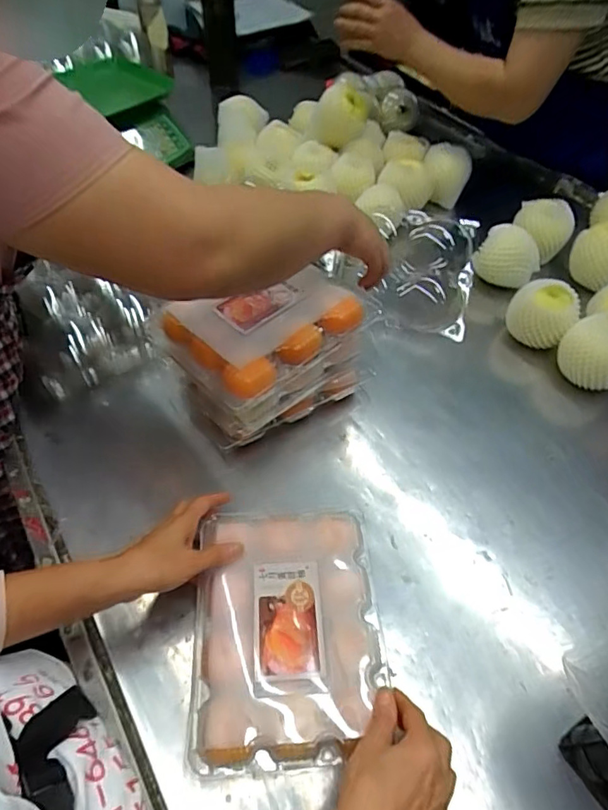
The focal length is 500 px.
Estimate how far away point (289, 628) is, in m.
0.44
